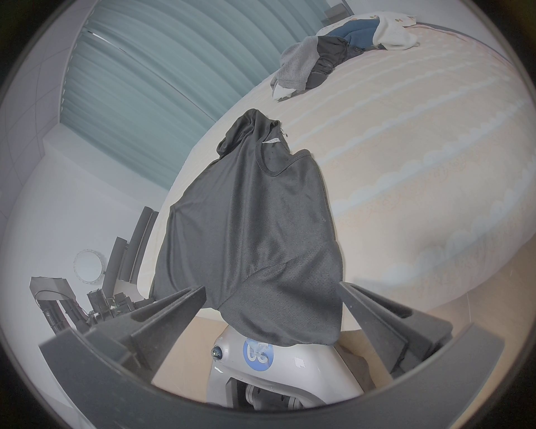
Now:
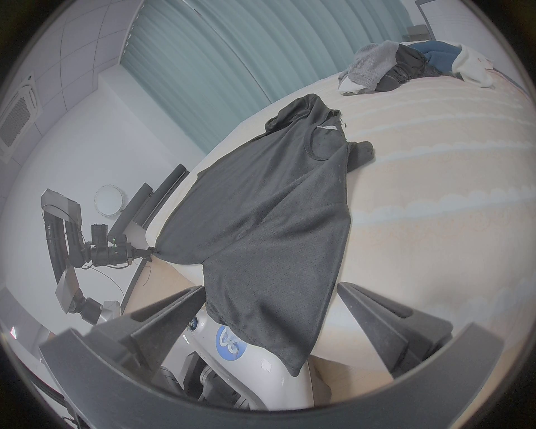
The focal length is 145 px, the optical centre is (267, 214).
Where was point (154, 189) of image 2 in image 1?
[128, 240]
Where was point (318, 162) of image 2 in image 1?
[272, 178]
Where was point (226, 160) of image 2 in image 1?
[191, 192]
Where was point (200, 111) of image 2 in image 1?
[150, 149]
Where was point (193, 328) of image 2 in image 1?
[219, 358]
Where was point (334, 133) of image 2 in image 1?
[278, 146]
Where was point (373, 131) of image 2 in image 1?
[310, 135]
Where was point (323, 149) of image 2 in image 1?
[274, 162]
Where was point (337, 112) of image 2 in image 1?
[277, 122]
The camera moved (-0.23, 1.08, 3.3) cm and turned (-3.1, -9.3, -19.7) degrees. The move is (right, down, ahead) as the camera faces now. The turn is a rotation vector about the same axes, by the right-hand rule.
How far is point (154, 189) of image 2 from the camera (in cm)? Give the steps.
Match in image 1: (128, 240)
Lens distortion: too large to triangulate
Estimated depth: about 191.6 cm
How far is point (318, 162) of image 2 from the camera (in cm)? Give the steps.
Match in image 1: (272, 178)
Lens distortion: small
Corrected for the turn = (272, 178) rotated by (3.1, 9.3, 19.7) degrees = (310, 177)
Shift in y = 177 - 162 = 15 px
Pixels from centre = 177 - 214 = -37 px
Depth = (focal length * move down - pixels from centre * move ahead) / shift = (145 * 1.08 - (-37) * 3.3) / 15 = (156.6 - (-122.1)) / 15 = 278.7 / 15 = 18.6 cm
